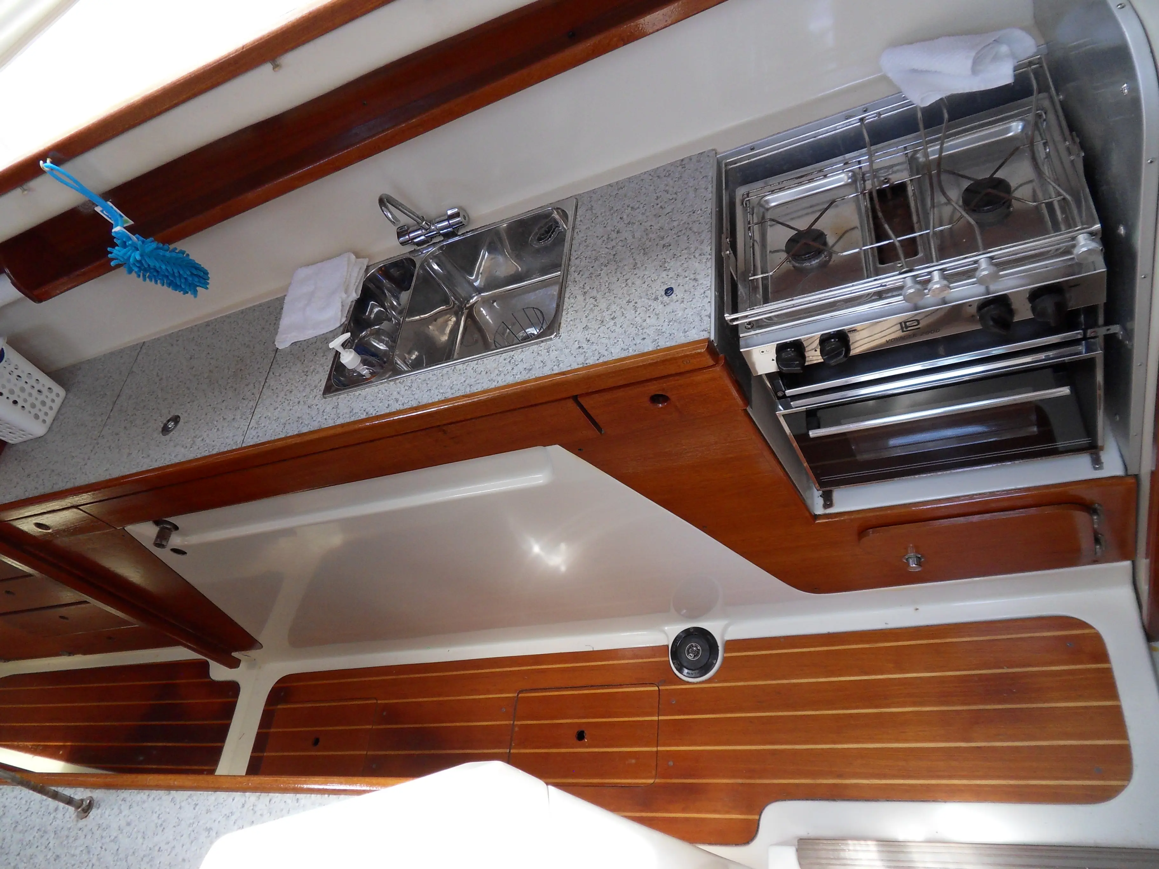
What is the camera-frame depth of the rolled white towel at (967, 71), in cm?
125.2
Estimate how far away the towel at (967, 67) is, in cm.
125.2
